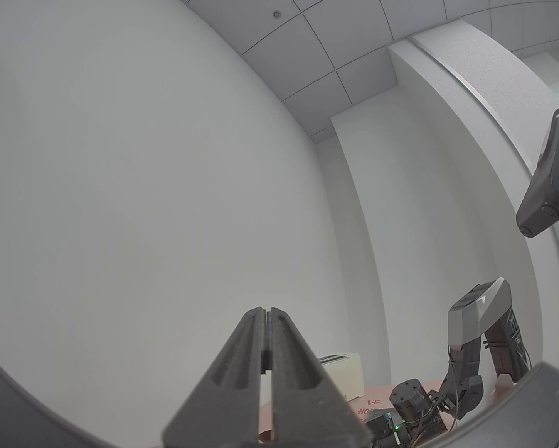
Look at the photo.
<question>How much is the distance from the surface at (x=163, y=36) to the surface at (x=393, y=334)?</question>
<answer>The distance of the surface at (x=163, y=36) from the surface at (x=393, y=334) is about 2.145 metres.</answer>
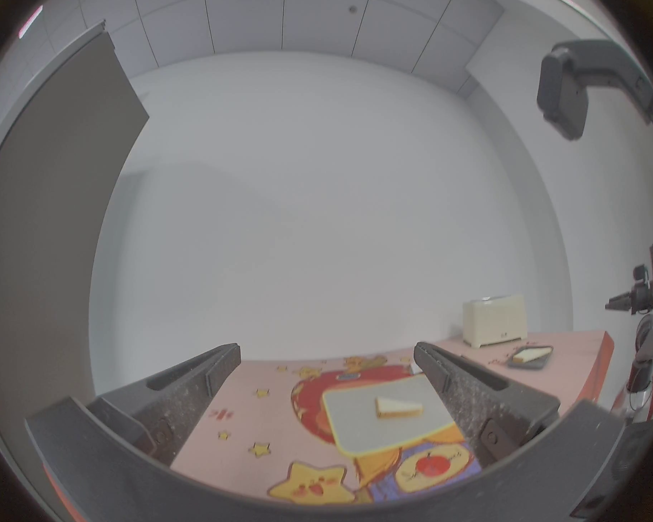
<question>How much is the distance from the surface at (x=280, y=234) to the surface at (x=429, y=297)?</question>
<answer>The distance of the surface at (x=280, y=234) from the surface at (x=429, y=297) is about 0.654 metres.</answer>
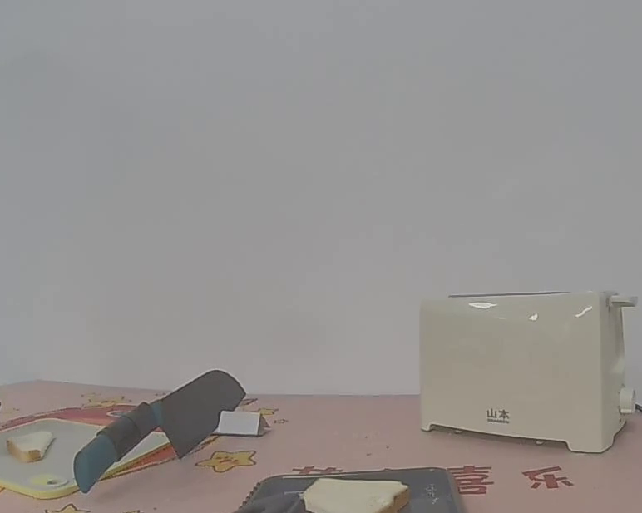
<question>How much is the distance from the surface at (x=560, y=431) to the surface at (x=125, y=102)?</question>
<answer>The distance of the surface at (x=560, y=431) from the surface at (x=125, y=102) is about 1.020 metres.</answer>
